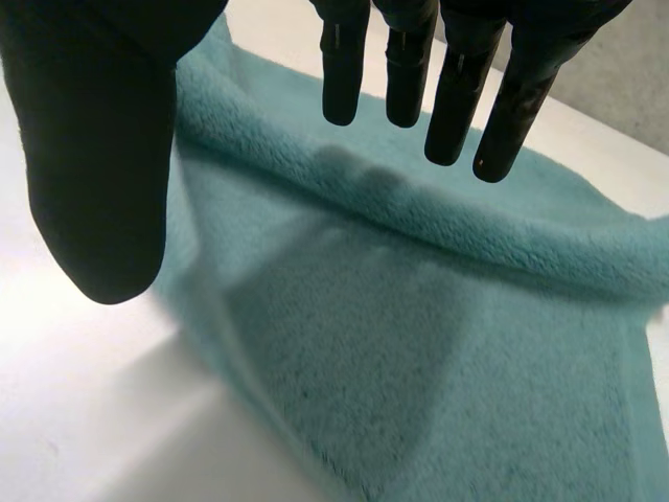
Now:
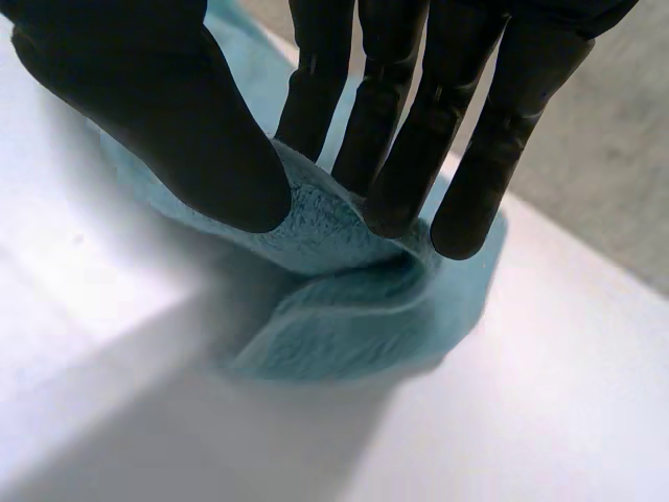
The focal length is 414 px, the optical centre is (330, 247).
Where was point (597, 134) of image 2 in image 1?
out of view
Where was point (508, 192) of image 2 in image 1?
[592, 121]
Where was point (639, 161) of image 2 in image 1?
out of view
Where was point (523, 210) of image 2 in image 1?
[607, 135]
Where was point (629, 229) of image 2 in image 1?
out of view
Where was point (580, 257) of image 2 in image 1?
[666, 171]
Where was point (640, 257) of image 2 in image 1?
out of view
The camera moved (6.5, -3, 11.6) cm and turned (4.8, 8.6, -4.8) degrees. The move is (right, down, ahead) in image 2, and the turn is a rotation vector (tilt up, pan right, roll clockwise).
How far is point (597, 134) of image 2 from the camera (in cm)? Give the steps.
Match in image 1: out of view, so can't triangulate
Depth ≈ 50.1 cm
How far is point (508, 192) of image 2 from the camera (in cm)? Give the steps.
Match in image 1: (592, 121)
Lens distortion: small
With the camera's turn undone = (592, 121) rotated by (-4.8, -8.6, 4.8) degrees = (515, 184)
Disparity in y = 184 - 192 = -8 px, too small to triangulate
Depth ≈ 56.3 cm
